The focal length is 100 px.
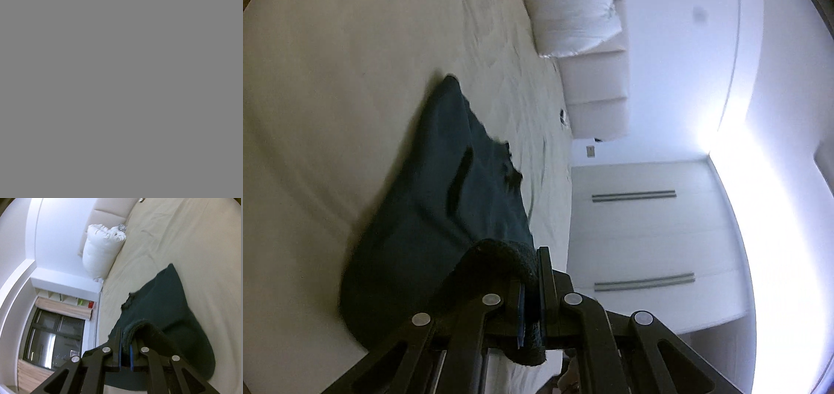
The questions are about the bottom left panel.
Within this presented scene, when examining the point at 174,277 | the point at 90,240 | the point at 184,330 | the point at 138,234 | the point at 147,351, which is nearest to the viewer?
the point at 147,351

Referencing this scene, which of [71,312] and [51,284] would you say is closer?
[51,284]

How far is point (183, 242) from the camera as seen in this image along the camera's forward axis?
0.194 metres

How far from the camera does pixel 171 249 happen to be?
0.781 ft

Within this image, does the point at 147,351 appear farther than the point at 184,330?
No

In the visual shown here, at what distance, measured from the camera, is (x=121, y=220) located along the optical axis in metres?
1.194

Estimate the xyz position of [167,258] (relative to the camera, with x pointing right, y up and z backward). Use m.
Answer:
(0.130, 0.107, -0.247)

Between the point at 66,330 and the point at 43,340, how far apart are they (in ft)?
2.244

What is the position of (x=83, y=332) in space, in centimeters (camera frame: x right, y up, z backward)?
(-92.7, -88.6, -229.3)

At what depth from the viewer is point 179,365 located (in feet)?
0.168

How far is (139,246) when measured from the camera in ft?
1.602

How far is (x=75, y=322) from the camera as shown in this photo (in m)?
2.358

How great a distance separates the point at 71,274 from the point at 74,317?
3.628 feet

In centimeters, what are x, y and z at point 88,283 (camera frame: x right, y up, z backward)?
(-68.4, 28.3, -211.8)

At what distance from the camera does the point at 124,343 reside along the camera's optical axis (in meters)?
0.093

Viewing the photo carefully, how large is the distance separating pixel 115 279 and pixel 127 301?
1.346 feet

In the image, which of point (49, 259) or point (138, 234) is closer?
point (138, 234)

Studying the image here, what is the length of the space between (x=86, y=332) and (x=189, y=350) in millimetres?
2497

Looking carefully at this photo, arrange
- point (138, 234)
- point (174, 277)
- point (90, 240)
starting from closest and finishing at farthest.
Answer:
point (174, 277), point (138, 234), point (90, 240)

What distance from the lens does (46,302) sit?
6.732 feet

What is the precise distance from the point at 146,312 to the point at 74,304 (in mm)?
2421

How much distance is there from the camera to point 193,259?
0.162 meters

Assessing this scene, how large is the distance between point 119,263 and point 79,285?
4.680 ft
